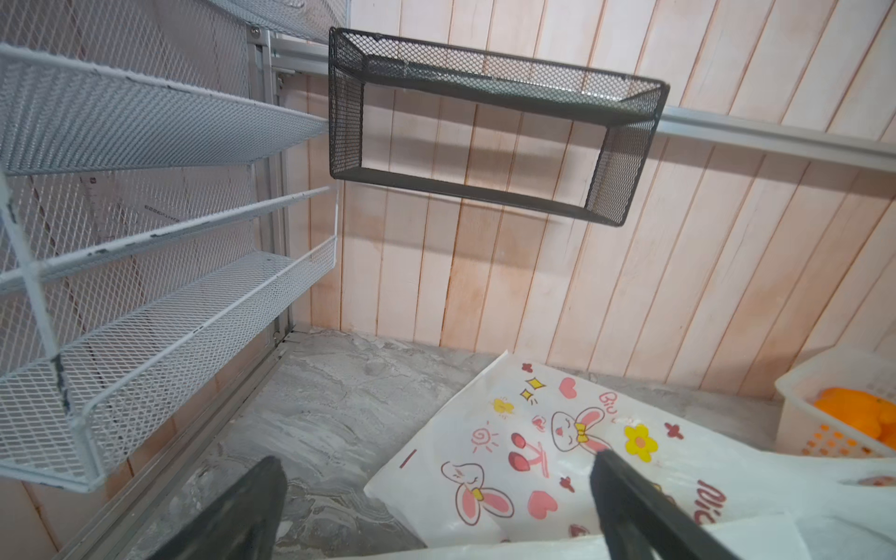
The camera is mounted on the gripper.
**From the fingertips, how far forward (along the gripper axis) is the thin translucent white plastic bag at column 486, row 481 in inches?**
5.5 inches or so.

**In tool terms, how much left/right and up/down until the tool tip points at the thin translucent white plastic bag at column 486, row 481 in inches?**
I'd say 1.9 inches to the right and 8.8 inches down.

